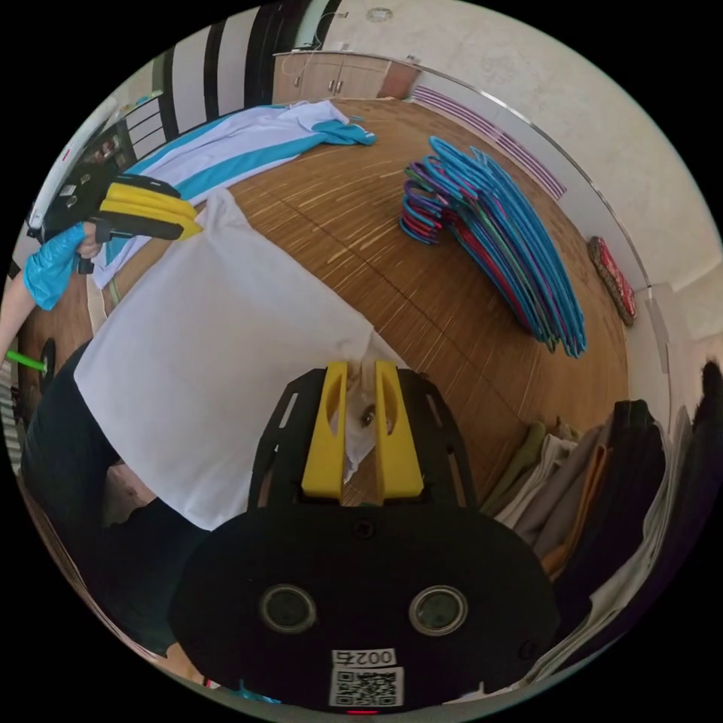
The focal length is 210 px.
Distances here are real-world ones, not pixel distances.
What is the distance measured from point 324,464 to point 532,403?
1.251ft

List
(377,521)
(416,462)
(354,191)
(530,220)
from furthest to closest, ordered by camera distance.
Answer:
1. (354,191)
2. (530,220)
3. (416,462)
4. (377,521)

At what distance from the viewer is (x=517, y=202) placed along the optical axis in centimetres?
17.9

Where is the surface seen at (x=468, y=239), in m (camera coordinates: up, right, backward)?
(0.216, 0.181, -0.303)

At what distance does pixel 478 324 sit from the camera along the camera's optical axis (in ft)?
0.956

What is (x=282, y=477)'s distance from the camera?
0.061 metres

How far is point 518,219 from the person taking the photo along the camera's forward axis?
0.196 m

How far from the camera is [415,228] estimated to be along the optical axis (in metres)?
0.274

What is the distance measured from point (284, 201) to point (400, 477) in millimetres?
368

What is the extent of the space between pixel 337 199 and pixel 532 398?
0.467m

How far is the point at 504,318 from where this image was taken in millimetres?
314

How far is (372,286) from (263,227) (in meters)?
0.173

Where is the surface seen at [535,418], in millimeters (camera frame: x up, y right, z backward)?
(-93, 301, -290)

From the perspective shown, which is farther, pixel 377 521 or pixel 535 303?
pixel 535 303

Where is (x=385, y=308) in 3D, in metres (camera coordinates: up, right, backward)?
(0.069, 0.026, -0.252)

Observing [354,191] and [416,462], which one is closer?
[416,462]

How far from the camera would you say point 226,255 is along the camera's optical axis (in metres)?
0.198

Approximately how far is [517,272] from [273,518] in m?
0.356

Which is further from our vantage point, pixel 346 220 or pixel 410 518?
pixel 346 220

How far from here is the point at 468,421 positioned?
25.1 cm

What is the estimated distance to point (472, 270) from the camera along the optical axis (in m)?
0.318

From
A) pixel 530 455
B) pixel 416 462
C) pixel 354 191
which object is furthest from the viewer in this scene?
pixel 354 191

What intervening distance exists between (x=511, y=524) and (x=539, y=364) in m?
0.290
